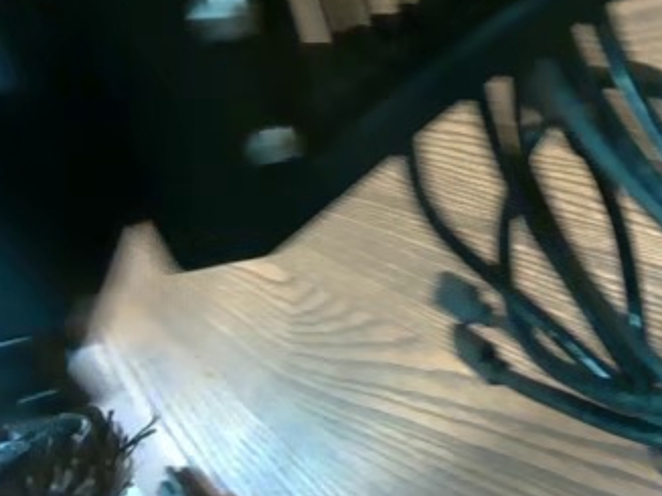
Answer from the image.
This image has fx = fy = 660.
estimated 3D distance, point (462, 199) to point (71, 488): 0.390m
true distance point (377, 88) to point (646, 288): 0.278m
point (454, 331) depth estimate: 0.427m
